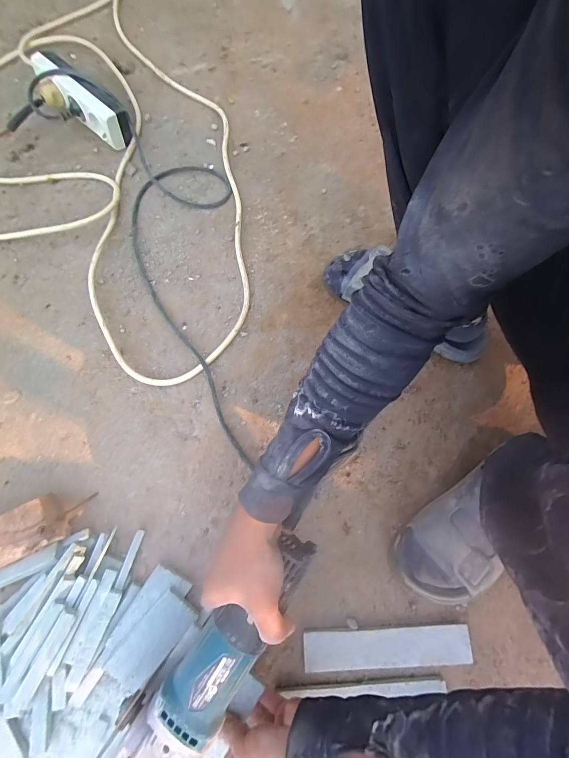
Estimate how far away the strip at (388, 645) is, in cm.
41.8
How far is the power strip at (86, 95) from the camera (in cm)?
60.9
